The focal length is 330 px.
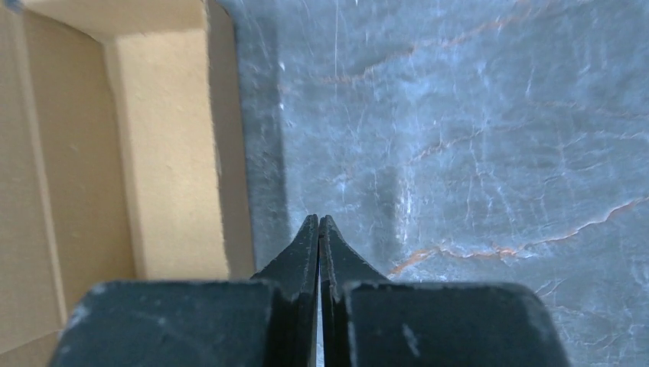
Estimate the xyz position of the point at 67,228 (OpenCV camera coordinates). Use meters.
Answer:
(-0.145, 0.025, 0.186)

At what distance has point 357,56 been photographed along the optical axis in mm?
193

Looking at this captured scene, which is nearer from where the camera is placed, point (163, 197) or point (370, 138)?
point (370, 138)

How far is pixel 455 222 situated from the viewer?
19.6 centimetres

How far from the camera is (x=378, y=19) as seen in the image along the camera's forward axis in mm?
189

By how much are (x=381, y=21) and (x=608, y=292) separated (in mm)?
204

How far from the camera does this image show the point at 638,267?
18.5cm

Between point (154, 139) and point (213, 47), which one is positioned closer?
point (213, 47)

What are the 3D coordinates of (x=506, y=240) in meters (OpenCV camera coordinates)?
(0.108, 0.033, 0.194)

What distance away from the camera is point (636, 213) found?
7.19 inches

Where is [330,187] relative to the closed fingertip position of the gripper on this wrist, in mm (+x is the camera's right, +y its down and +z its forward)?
(6, -15, 55)

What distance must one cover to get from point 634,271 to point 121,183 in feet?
1.042

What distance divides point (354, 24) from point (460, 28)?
59 mm

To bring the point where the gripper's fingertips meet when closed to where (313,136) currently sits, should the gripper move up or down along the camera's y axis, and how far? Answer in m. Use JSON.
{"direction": "up", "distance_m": 0.046}

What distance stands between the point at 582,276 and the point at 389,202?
0.389ft

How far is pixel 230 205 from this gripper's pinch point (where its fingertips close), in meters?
0.065

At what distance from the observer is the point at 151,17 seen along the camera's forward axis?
0.633 ft

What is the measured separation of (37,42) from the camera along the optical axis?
17.3 cm

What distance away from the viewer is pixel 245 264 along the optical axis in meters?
0.202

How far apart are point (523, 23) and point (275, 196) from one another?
0.567 ft

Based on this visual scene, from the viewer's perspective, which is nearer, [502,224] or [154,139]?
[502,224]

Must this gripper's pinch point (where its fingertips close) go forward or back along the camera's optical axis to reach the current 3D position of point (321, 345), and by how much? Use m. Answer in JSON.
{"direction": "back", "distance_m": 0.092}

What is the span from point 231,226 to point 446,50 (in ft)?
0.519

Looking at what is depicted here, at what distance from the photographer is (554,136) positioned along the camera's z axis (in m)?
0.184

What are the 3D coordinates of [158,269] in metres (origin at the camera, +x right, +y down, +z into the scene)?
(-0.113, 0.059, 0.227)
